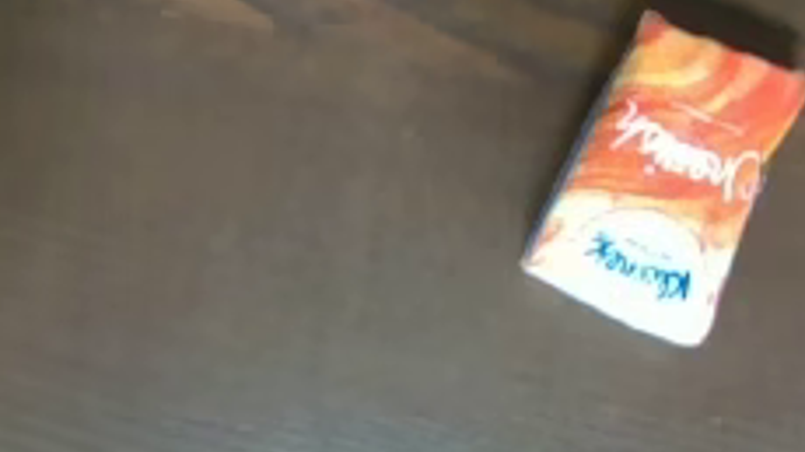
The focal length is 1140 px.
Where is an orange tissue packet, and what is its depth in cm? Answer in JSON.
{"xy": [670, 180], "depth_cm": 28.6}
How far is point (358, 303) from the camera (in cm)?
32.8
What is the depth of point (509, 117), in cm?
32.3
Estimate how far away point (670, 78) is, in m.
0.28
